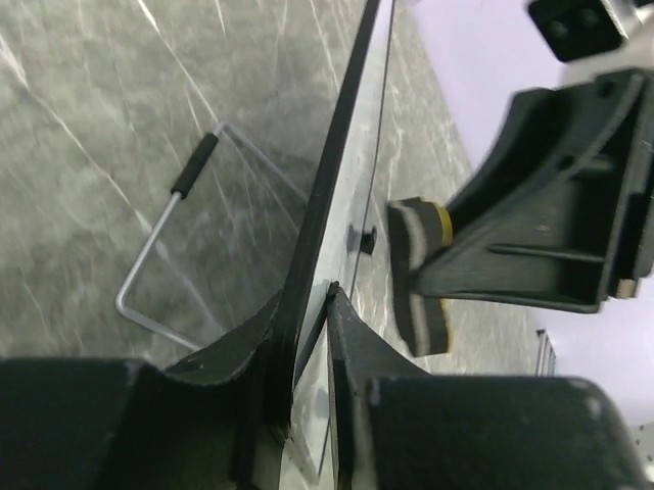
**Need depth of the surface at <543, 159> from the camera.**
The depth is 7.2in.

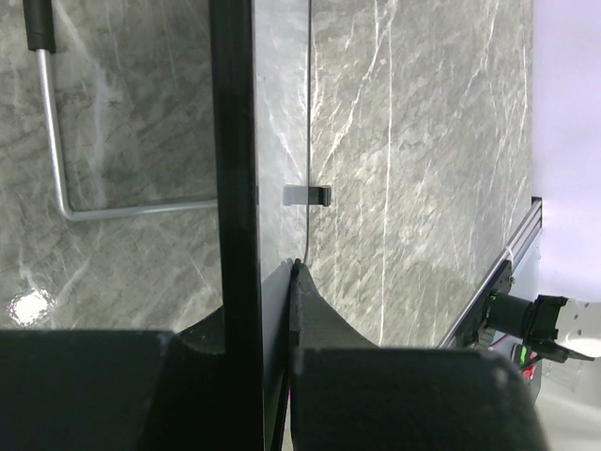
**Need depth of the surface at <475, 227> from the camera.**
The depth is 21.1in.

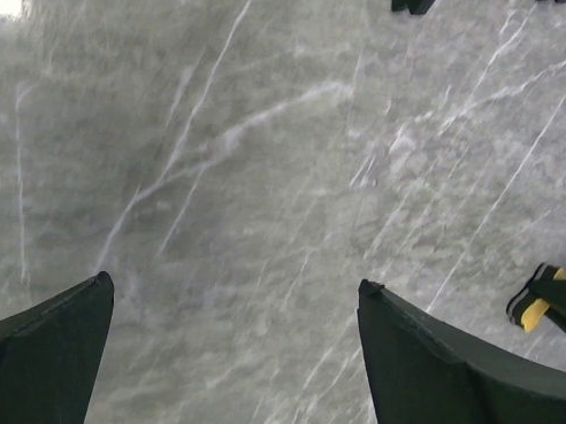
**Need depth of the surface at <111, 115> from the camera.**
The depth is 9.0in.

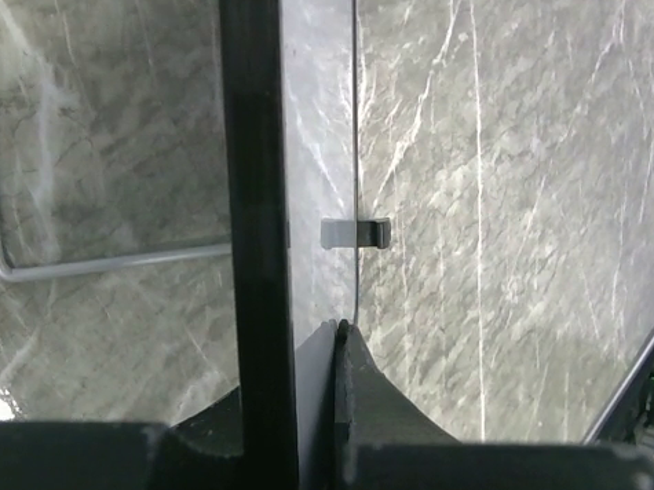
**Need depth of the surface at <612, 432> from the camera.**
The depth is 20.8in.

